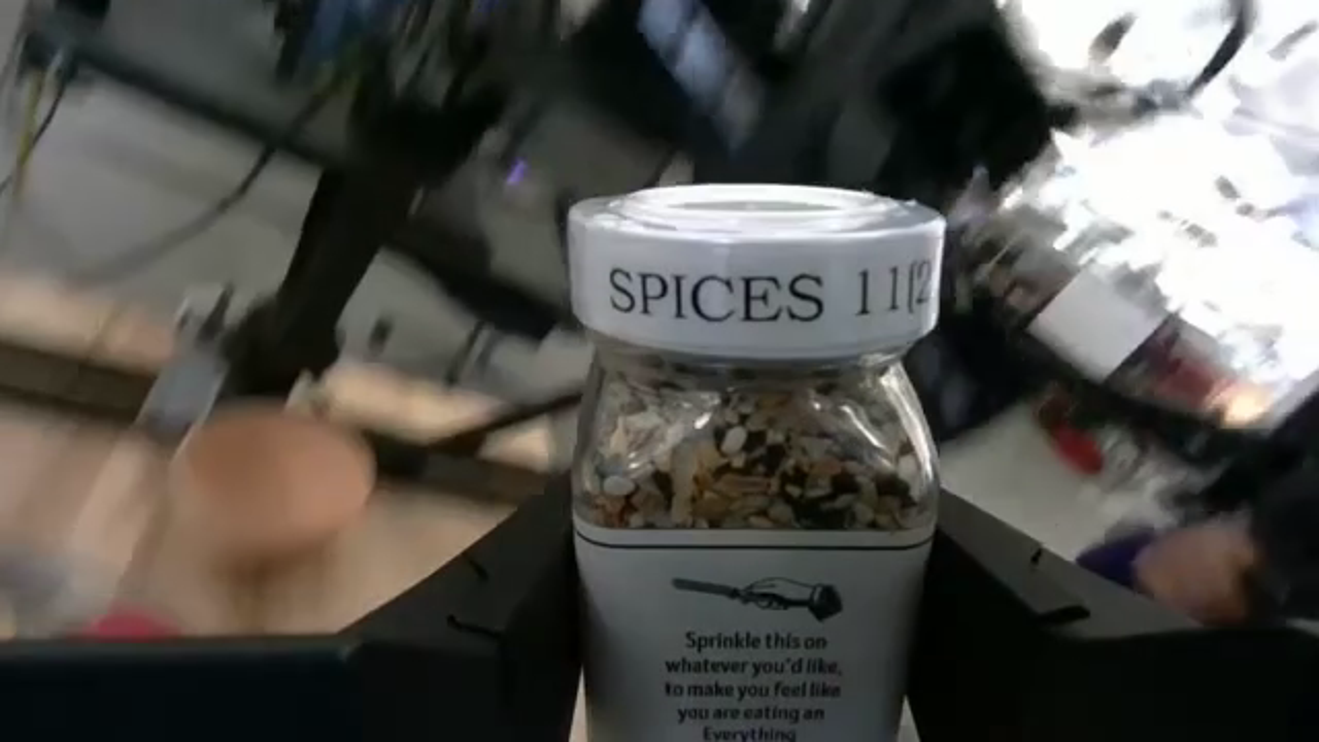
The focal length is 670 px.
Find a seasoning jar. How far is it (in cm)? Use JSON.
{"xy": [757, 287], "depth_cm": 6.5}
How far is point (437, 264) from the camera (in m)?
1.116
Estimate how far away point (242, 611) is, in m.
0.533
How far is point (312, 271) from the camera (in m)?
0.552
